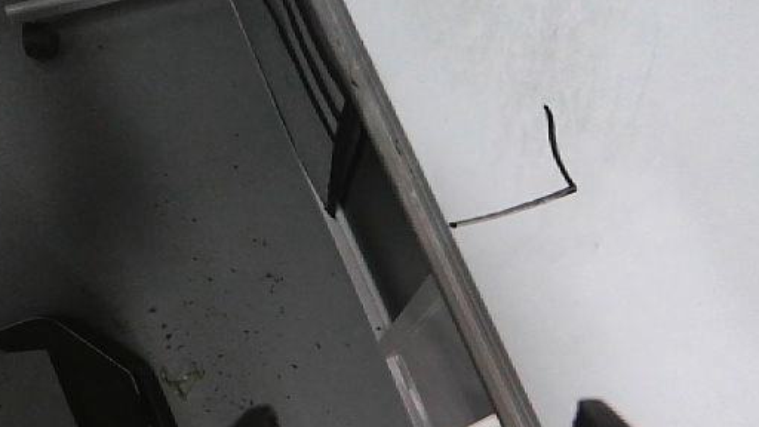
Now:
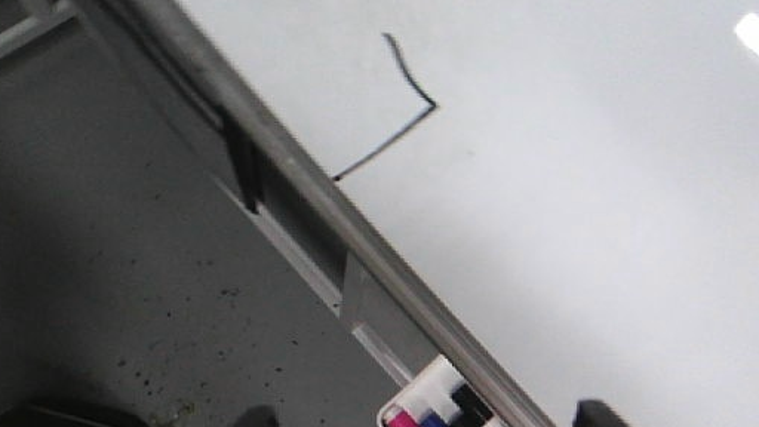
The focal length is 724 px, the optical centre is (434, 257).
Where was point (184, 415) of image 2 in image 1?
[193, 379]
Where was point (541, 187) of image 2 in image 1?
[657, 302]
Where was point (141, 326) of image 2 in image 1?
[180, 283]
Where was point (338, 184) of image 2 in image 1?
[453, 231]
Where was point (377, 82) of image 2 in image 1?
[523, 148]
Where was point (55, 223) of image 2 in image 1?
[134, 161]
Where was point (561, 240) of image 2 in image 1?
[659, 360]
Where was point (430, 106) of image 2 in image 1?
[568, 187]
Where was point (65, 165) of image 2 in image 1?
[161, 110]
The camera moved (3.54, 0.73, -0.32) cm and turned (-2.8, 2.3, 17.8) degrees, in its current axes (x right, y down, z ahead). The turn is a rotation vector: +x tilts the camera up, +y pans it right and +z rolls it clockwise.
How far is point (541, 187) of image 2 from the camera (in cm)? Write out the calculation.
Same point in image 1: (657, 302)
Lens distortion: small
Corrected for the turn = (657, 302) rotated by (2.8, -2.3, -17.8) degrees = (624, 202)
Disparity in x = 624 - 541 = 83 px
Pixels from centre = 624 - 434 = 190 px
Depth = (focal length * move right - pixels from centre * move ahead) / disparity = (724 * 3.54 - 190 * (-0.32)) / 83 = (2562.96 - (-60.8)) / 83 = 2623.76 / 83 = 31.6 cm
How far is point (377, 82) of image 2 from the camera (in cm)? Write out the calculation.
Same point in image 1: (523, 148)
Lens distortion: small
Corrected for the turn = (523, 148) rotated by (2.8, -2.3, -17.8) degrees = (452, 95)
Disparity in x = 452 - 377 = 75 px
Pixels from centre = 452 - 434 = 18 px
Depth = (focal length * move right - pixels from centre * move ahead) / disparity = (724 * 3.54 - 18 * (-0.32)) / 75 = (2562.96 - (-5.76)) / 75 = 2568.72 / 75 = 34.2 cm
